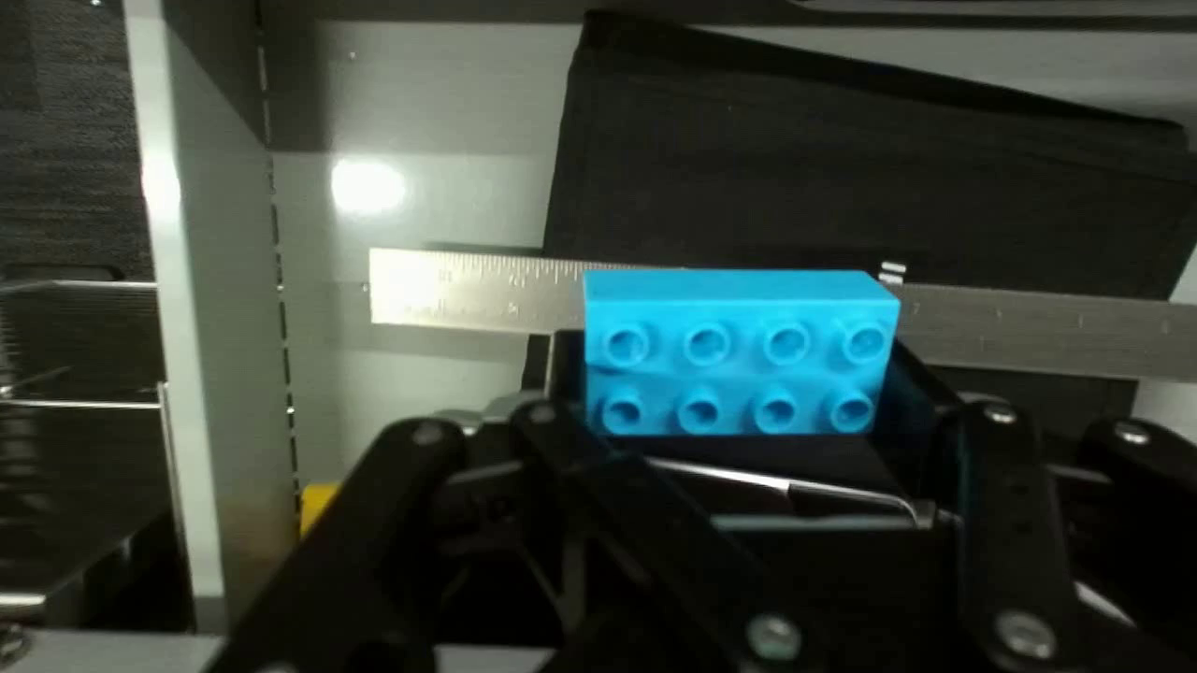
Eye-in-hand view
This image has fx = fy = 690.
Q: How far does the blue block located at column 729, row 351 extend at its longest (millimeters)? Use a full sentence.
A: A ruler laid along the blue block located at column 729, row 351 would read about 64 millimeters.
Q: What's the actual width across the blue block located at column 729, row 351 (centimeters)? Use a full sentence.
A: Edge to edge, the blue block located at column 729, row 351 spans 3.6 centimeters.
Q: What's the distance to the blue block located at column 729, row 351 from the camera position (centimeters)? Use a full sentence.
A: The blue block located at column 729, row 351 sits 14.6 centimeters from the camera.
